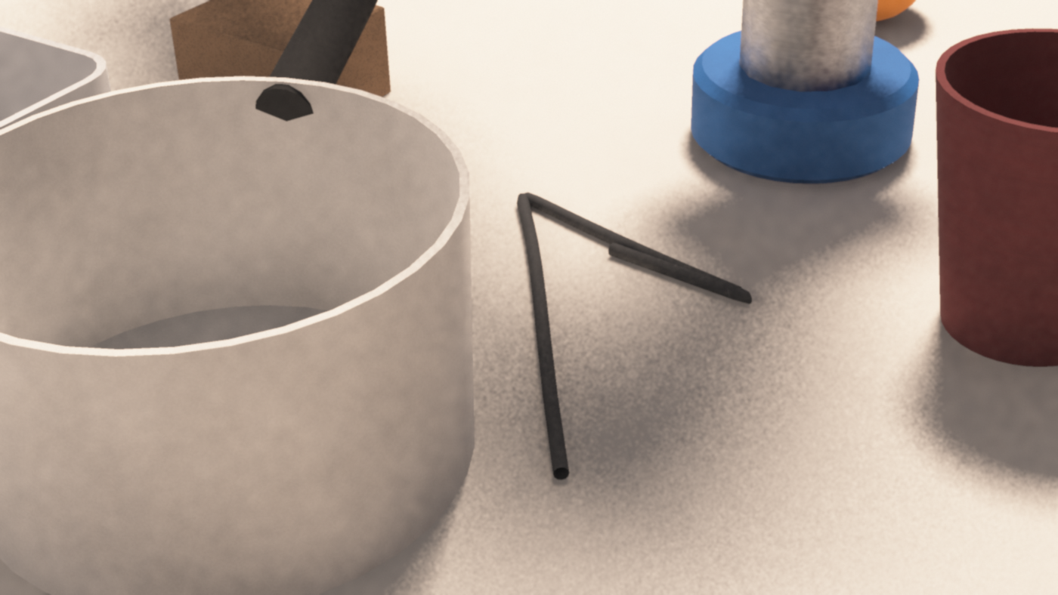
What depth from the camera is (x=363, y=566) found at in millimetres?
477

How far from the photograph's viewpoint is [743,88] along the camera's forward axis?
676mm

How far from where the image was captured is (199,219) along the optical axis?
57.8 cm

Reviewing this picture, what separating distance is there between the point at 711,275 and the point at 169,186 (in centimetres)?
20.3

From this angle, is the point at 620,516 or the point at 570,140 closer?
the point at 620,516

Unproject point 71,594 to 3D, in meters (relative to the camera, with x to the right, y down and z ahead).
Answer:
(-0.134, 0.087, 0.470)

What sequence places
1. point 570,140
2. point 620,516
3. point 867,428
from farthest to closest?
1. point 570,140
2. point 867,428
3. point 620,516

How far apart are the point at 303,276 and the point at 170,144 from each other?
0.227 ft

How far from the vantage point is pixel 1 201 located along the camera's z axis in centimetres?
52.7

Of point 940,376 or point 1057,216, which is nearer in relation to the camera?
point 1057,216

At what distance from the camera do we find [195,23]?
72.6 cm

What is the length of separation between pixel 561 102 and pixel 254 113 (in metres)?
0.222

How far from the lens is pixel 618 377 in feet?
1.842

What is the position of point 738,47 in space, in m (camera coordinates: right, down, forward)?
(0.093, -0.111, 0.711)

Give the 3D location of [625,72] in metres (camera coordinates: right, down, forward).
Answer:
(0.047, -0.109, 0.775)

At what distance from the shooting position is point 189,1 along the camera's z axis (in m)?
0.865

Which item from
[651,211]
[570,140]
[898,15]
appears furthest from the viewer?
[898,15]

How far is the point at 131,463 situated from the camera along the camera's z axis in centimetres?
43.2

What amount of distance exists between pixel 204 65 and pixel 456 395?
1.001 feet

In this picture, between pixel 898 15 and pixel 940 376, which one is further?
pixel 898 15

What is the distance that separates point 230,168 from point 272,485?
163mm

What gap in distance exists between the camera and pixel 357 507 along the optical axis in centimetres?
46.4
